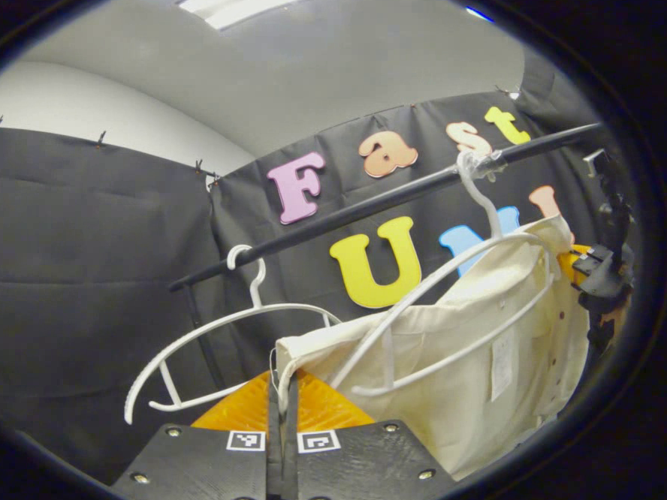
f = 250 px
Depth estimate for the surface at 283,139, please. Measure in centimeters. 245.2 centimeters
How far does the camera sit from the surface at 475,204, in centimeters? 81.3 centimeters
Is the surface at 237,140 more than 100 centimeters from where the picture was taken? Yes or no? Yes
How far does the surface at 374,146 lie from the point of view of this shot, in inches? 40.3 inches
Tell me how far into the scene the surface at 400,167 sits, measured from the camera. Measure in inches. 37.7 inches
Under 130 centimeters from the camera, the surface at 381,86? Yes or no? No
